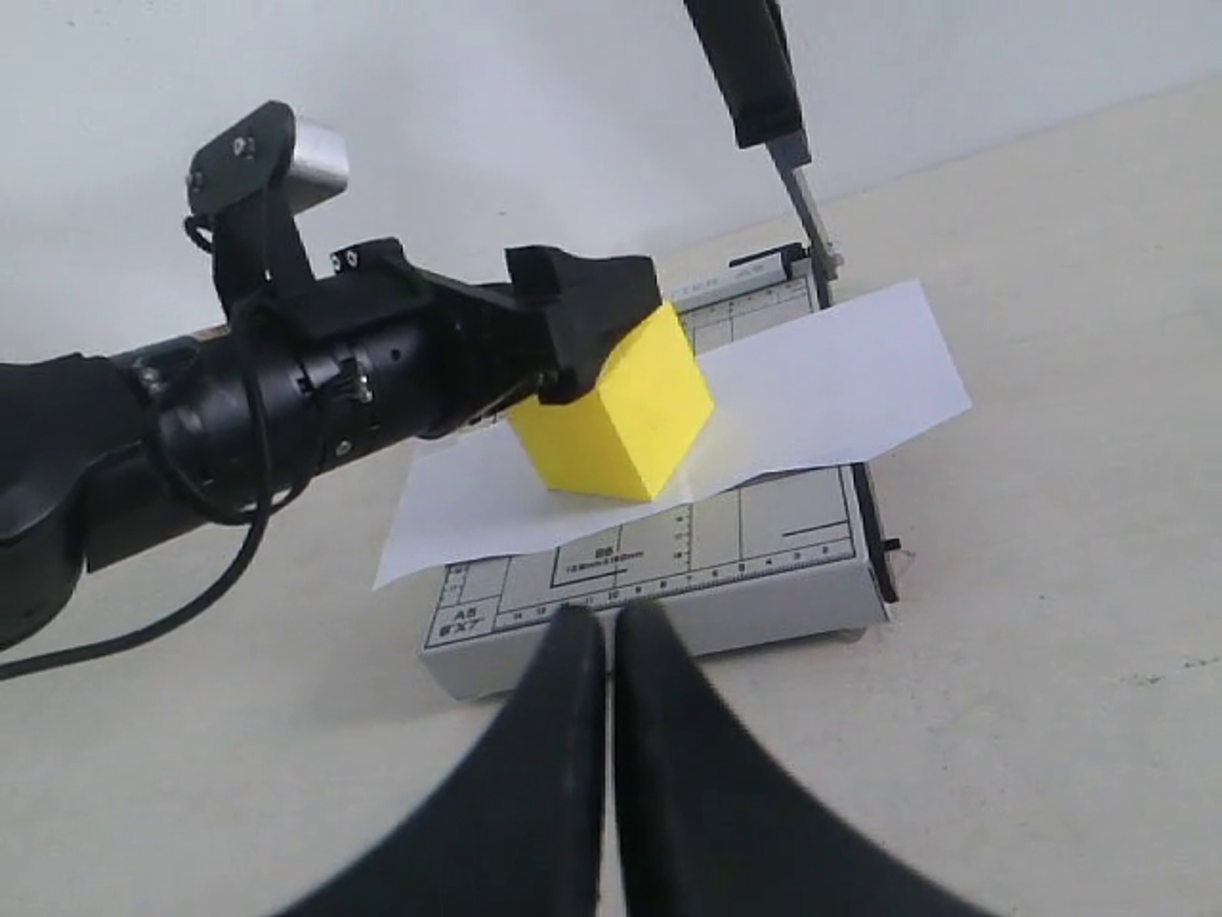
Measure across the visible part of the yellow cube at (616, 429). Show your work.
Actual size: about 8.1 cm
Edges: (545, 479), (699, 372)
Size in pixels = sqrt((699 - 545)^2 + (479 - 372)^2) = 188 px
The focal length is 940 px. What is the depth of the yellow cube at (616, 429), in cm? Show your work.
Depth = focal length * actual size / size in pixels = 940 * 8.1 / 188 = 40.5 cm
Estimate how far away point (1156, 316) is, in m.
0.41
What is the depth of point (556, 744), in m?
0.08
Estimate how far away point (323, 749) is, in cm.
40.4
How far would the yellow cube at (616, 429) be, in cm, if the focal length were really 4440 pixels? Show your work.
Depth = focal length * actual size / size in pixels = 4440 * 8.1 / 188 = 191.3 cm
